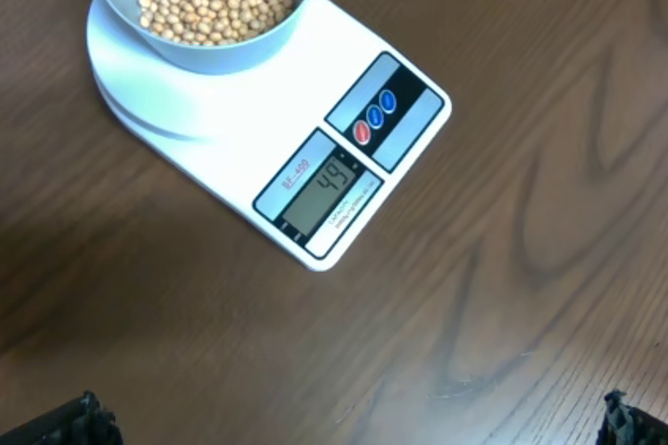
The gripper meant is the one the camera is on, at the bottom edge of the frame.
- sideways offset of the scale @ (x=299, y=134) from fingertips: 4 centimetres to the left
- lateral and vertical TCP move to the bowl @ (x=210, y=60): 8 centimetres to the left, 4 centimetres up
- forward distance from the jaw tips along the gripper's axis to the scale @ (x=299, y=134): 25 centimetres
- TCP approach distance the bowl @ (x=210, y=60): 23 centimetres
